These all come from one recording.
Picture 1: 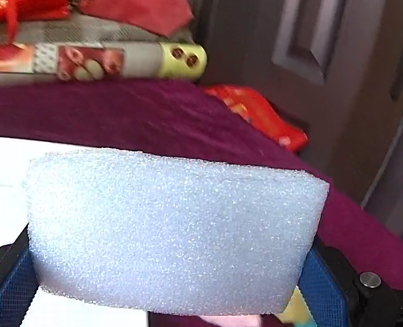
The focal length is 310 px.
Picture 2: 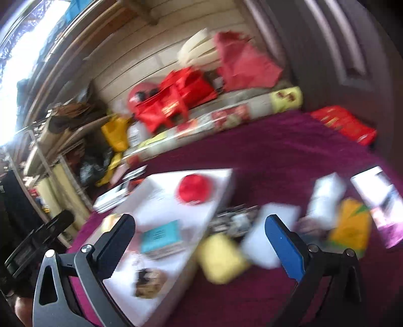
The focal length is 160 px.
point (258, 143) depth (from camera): 425 mm.
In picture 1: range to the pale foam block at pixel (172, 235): 88 mm.
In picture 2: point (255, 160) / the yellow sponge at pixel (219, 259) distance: 259 mm.
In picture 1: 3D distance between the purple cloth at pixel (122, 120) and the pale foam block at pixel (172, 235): 506 mm.
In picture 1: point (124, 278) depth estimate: 90 mm.
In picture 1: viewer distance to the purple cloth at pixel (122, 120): 563 mm.
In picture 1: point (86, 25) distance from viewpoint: 708 mm.
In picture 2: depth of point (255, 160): 356 mm.
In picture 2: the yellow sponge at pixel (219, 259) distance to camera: 159 mm.
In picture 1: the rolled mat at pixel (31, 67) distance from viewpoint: 574 mm.
